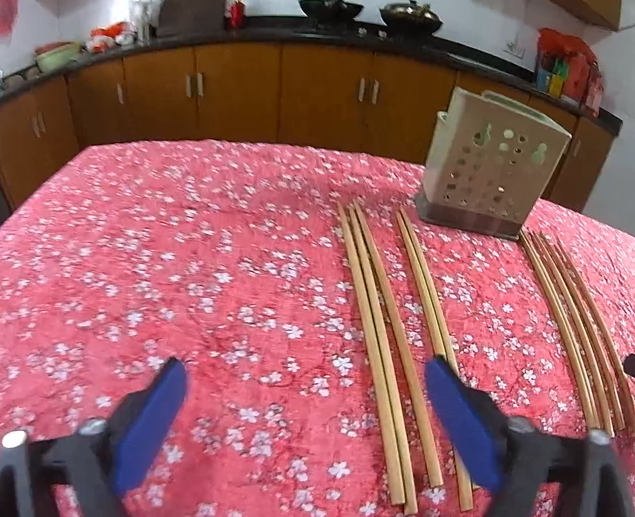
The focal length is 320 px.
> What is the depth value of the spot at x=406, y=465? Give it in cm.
13.7 centimetres.
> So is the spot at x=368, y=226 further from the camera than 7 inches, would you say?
Yes.
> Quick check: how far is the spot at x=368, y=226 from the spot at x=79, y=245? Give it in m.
0.277 metres.
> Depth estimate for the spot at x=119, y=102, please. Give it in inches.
46.7 inches.
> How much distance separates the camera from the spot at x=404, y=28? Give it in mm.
1190 millimetres.
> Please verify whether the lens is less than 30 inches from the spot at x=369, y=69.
No.
